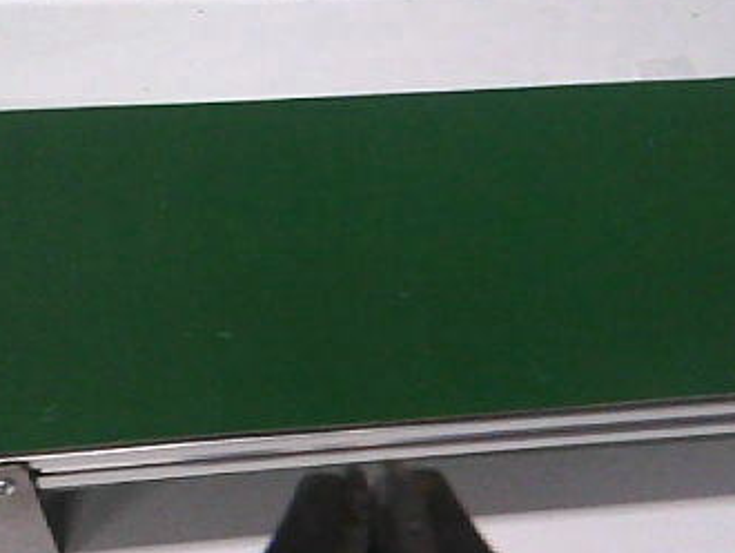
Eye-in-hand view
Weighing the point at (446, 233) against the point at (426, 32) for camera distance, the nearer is the point at (446, 233).
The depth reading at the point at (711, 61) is 0.56 m.
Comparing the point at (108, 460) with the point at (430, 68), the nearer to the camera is the point at (108, 460).
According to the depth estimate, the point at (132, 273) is 0.37 m from the camera.
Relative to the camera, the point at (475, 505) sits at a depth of 0.40 m.
